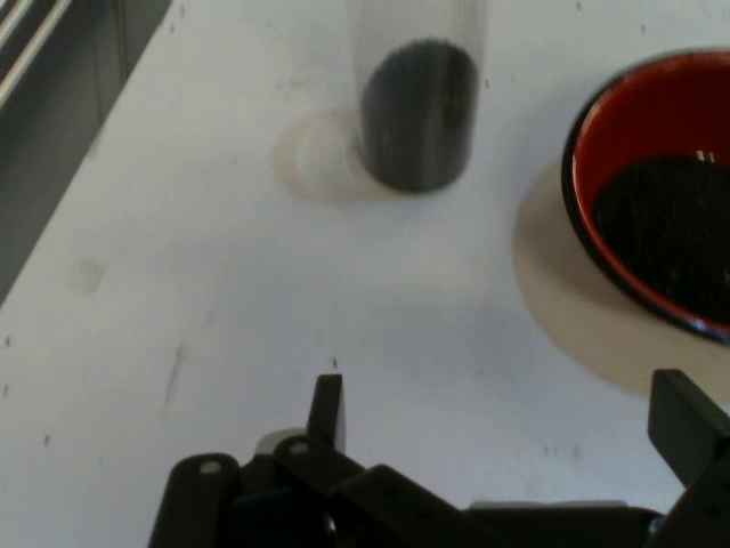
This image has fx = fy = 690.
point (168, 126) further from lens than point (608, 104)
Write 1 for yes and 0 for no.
1
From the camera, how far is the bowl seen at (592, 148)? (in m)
0.34 meters
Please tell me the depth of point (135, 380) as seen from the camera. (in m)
0.35 meters
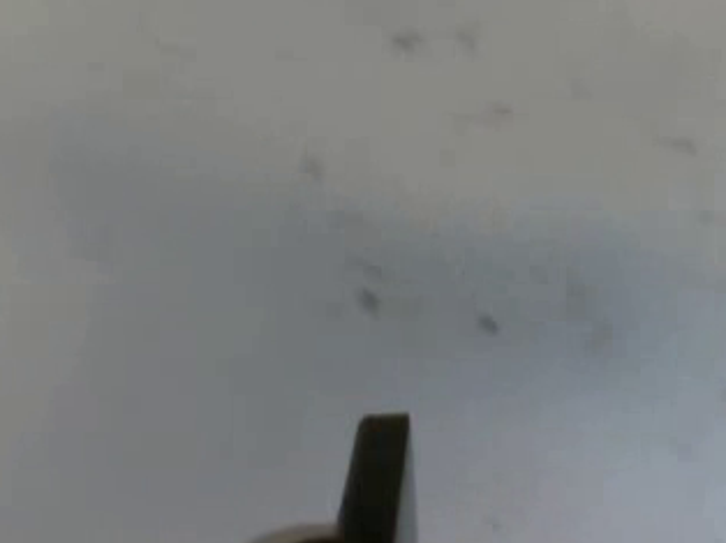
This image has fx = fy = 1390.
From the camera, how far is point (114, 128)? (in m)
0.35 meters
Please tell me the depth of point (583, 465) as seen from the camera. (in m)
0.32 meters
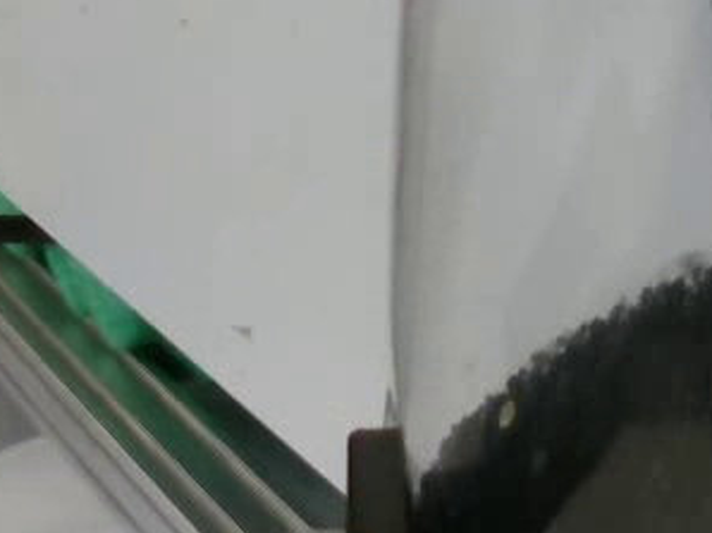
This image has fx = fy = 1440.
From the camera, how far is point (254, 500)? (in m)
0.76 meters
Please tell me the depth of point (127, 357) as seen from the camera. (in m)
0.88 meters
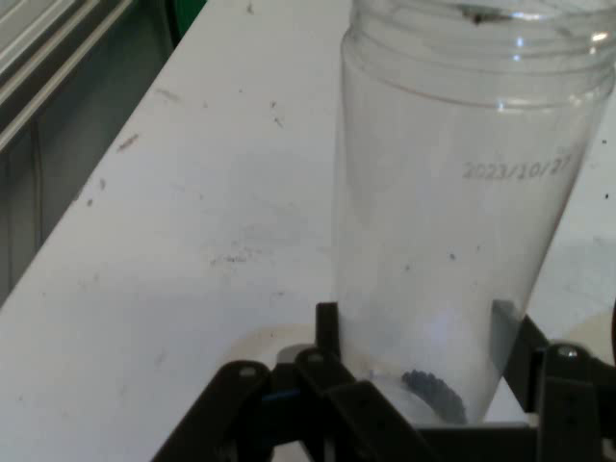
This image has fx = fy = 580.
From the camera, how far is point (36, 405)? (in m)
0.26 meters
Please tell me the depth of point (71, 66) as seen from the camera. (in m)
0.55 meters
